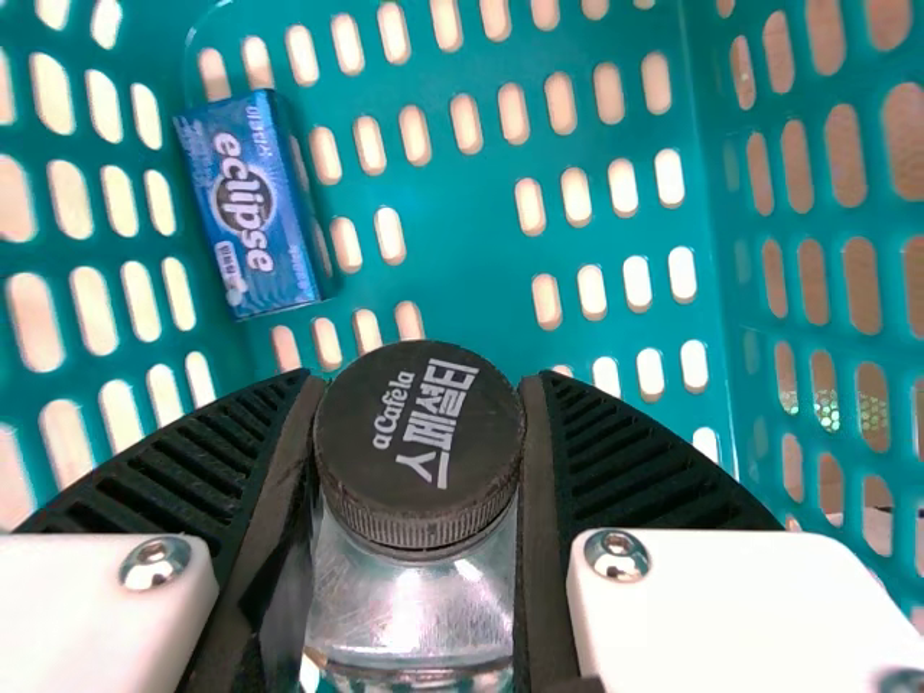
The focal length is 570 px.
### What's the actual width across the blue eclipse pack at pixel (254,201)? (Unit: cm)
I'd put it at 3.9 cm.

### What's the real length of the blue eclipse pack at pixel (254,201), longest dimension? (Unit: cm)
I'd put the blue eclipse pack at pixel (254,201) at 7.5 cm.

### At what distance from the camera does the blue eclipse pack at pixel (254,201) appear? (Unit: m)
About 0.200 m.

